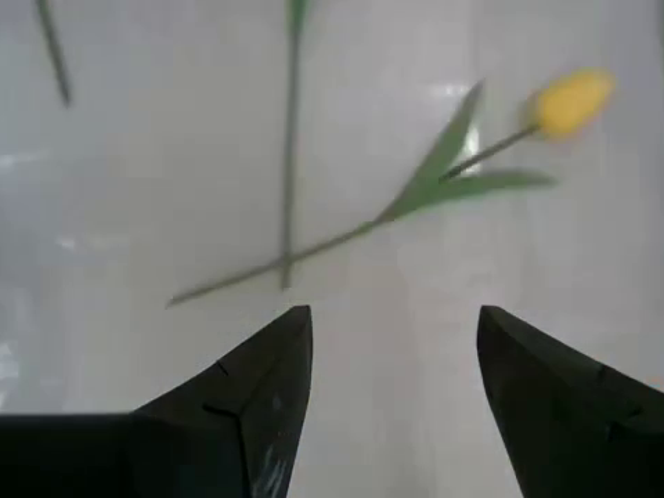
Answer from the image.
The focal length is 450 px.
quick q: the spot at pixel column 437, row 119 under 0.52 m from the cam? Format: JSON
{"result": true}
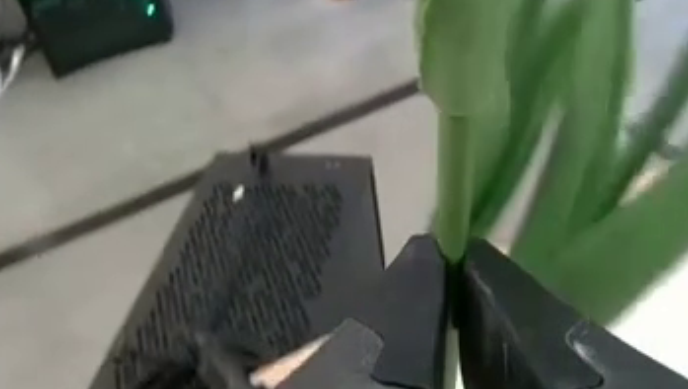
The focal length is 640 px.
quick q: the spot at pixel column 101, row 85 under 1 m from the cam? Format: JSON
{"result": false}
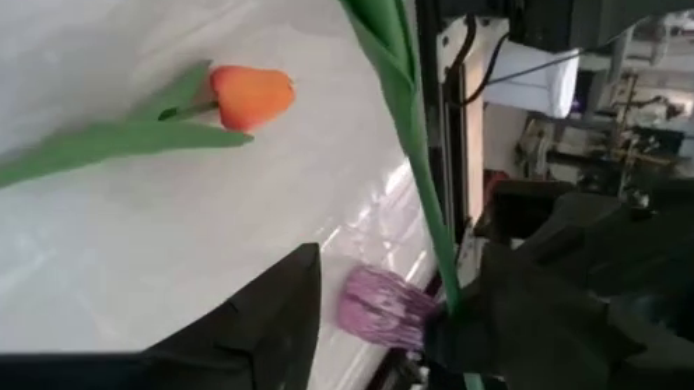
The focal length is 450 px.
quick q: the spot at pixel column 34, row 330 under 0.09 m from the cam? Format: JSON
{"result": false}
